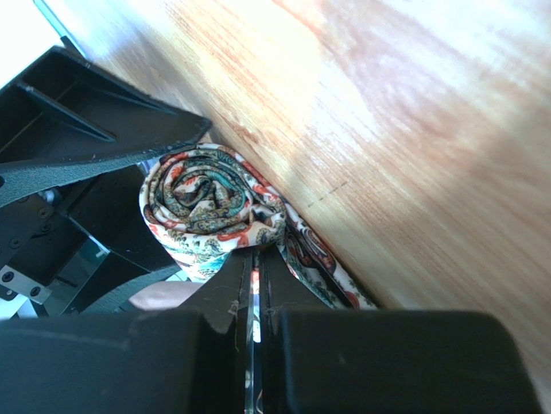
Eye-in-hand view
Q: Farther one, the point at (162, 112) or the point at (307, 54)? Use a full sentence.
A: When the point at (162, 112) and the point at (307, 54) are compared by camera distance, the farther is the point at (162, 112).
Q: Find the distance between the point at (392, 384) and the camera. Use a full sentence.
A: Seen from the camera, the point at (392, 384) lies at a depth of 3.1 centimetres.
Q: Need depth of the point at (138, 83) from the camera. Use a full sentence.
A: The point at (138, 83) has a depth from the camera of 24.3 centimetres.
